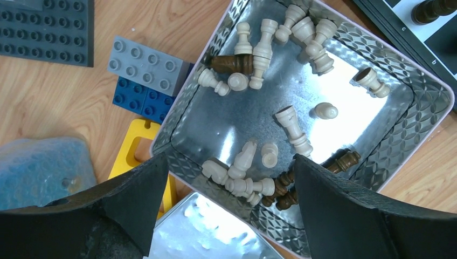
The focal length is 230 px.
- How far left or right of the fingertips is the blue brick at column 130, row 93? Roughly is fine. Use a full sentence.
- To line the gripper up with the blue brick at column 130, row 93, it needs to move 4 in left.
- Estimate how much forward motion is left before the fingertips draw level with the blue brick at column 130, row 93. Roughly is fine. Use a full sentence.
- The along-axis distance from the fingertips to the blue brick at column 130, row 93 works out to 3 in.
